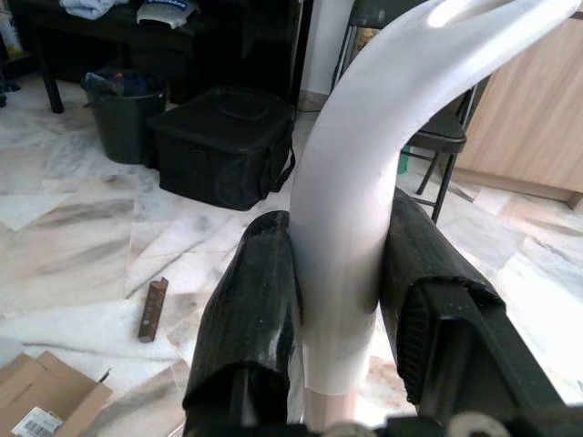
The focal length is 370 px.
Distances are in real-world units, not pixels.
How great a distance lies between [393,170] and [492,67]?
0.024m

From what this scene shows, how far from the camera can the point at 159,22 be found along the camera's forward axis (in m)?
1.212

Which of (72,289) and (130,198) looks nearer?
(72,289)

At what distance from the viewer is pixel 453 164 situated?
41.91 inches

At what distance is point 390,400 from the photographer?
2.522ft

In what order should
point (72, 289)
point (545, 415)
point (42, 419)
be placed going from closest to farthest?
point (545, 415) → point (42, 419) → point (72, 289)

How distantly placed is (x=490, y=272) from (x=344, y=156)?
4.093 feet

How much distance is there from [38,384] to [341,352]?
0.821 metres

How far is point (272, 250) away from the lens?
6.8 cm

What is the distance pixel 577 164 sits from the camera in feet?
4.641

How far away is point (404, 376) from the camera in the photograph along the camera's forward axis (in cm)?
7.1

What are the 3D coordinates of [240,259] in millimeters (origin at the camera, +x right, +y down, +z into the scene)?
(-10, 9, 68)

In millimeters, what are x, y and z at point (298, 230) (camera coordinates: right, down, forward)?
(1, 3, 73)

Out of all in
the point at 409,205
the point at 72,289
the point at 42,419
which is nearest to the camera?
the point at 409,205

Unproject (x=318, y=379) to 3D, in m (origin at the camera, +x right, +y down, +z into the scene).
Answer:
(0.007, 0.044, 0.097)

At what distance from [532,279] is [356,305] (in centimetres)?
130.4

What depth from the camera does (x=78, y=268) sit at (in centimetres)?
92.4

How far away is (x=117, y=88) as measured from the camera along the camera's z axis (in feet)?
3.857

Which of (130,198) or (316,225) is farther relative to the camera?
(130,198)

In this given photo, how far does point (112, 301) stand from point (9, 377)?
0.773 ft

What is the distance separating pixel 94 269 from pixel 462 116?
3.766 feet

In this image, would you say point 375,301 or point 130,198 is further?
point 130,198

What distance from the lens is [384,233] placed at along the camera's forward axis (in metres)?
0.072
